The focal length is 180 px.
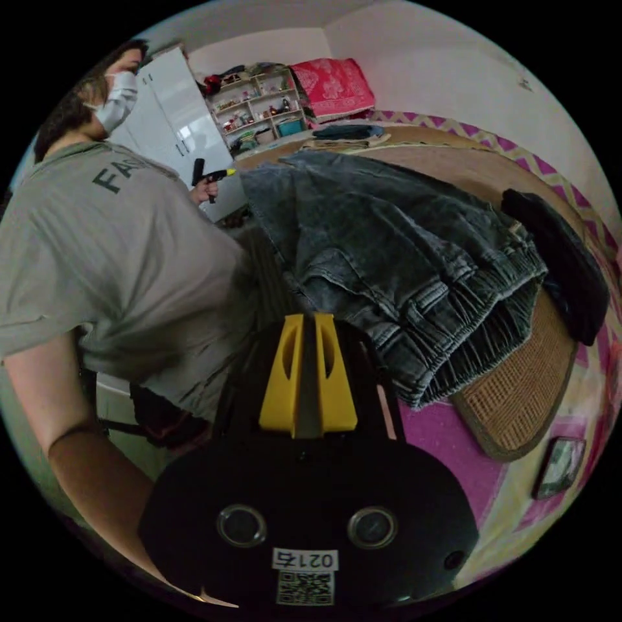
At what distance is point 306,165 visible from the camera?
0.65 m

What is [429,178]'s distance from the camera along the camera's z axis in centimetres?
40.8
